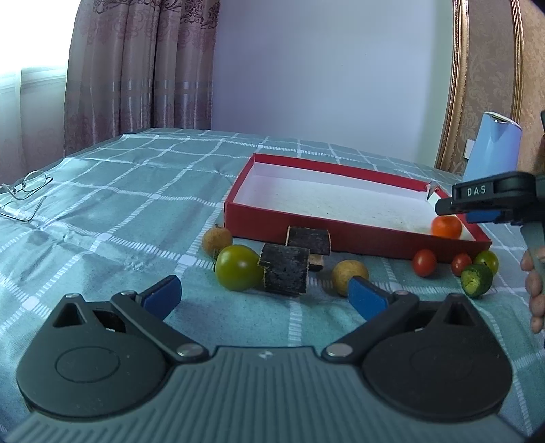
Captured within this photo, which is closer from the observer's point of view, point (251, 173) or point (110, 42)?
point (251, 173)

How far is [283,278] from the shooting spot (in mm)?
161

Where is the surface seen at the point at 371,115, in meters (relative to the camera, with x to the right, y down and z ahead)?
(0.482, -0.461, 1.024)

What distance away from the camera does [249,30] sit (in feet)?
3.41

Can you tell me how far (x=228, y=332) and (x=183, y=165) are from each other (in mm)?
323

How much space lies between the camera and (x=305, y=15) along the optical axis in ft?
3.03

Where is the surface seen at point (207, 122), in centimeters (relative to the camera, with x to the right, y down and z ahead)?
(-32.4, -52.2, 132.2)

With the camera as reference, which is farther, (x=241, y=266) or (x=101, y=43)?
(x=101, y=43)

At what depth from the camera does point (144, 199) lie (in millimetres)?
279

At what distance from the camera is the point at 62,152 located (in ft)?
2.00

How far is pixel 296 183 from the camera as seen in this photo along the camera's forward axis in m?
0.37

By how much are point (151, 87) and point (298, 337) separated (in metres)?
1.08

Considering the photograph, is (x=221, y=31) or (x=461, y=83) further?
(x=221, y=31)

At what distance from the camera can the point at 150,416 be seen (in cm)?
3.5

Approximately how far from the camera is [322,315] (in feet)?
0.50

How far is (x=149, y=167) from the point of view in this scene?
37.4 centimetres

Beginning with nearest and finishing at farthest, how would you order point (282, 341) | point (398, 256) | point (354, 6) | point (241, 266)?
point (282, 341) < point (241, 266) < point (398, 256) < point (354, 6)

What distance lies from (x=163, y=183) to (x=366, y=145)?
39.98 inches

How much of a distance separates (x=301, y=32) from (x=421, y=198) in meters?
1.04

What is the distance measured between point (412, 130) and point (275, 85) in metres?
0.69

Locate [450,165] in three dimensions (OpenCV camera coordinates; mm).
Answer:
(800, -218, 867)

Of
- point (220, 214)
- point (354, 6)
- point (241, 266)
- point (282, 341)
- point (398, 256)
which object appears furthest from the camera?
point (354, 6)

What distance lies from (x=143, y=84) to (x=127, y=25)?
26.2 cm
